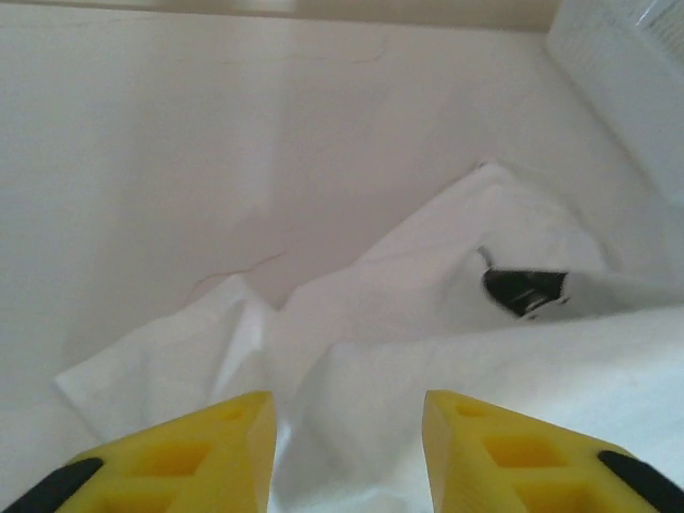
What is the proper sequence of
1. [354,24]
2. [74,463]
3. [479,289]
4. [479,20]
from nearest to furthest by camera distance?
[74,463]
[479,289]
[354,24]
[479,20]

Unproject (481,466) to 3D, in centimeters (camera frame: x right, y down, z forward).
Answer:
(2.0, 3.1, 6.1)

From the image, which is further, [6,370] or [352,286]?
[352,286]

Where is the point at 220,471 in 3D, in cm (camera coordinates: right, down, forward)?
(-1.8, 3.1, 6.1)

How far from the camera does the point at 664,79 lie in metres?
0.426

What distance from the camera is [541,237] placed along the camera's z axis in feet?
1.328

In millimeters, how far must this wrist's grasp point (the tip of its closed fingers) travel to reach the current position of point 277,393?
199

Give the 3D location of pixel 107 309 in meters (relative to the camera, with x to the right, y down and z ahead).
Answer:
(-0.155, 0.035, 0.275)

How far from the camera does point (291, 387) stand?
0.929 ft

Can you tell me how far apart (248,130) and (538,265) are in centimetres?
29.0

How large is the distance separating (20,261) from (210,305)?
12.5 cm

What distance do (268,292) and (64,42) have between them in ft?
0.946

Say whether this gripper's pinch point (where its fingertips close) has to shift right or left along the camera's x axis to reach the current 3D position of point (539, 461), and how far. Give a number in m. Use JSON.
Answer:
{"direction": "right", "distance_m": 0.032}

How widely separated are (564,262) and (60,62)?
1.586 feet

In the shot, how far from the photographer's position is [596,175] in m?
0.471

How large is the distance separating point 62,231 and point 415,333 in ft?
0.869

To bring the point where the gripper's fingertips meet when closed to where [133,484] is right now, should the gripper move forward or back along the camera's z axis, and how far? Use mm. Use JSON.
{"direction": "back", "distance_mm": 35}

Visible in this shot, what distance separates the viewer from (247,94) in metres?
0.390

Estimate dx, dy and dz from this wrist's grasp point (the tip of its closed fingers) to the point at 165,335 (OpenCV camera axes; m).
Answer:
(-0.119, 0.017, 0.183)

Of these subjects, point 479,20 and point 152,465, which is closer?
point 152,465

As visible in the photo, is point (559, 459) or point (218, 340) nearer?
point (559, 459)

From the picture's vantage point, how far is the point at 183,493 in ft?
0.187

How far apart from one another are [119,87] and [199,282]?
194 mm

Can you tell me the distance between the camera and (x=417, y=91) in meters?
0.456

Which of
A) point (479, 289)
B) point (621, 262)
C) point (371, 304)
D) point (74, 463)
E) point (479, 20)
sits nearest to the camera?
point (74, 463)

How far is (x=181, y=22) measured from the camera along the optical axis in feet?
1.343

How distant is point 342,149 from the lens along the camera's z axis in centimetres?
39.0
